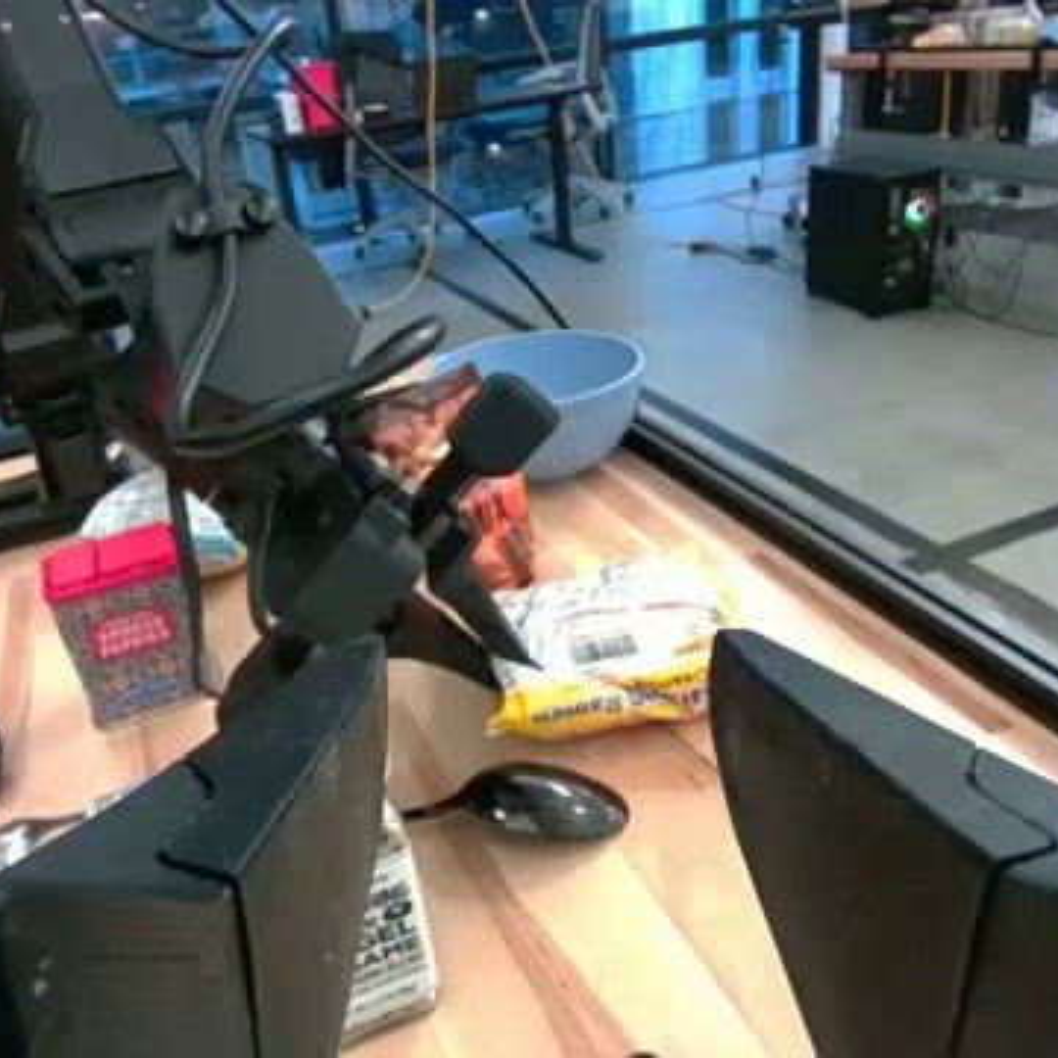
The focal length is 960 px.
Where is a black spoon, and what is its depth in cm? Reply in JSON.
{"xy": [527, 800], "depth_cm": 36.9}
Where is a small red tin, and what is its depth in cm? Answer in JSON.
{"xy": [130, 624], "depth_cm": 45.2}
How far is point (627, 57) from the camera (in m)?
4.891
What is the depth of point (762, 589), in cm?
50.6
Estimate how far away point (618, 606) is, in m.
0.439
